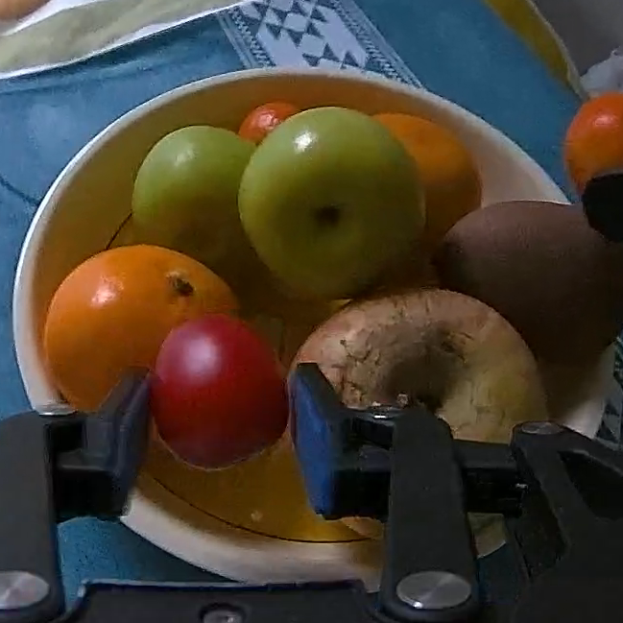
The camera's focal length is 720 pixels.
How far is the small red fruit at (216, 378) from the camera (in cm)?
15.1
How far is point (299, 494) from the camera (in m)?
0.211
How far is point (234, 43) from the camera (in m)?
0.353
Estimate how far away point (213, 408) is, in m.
0.139
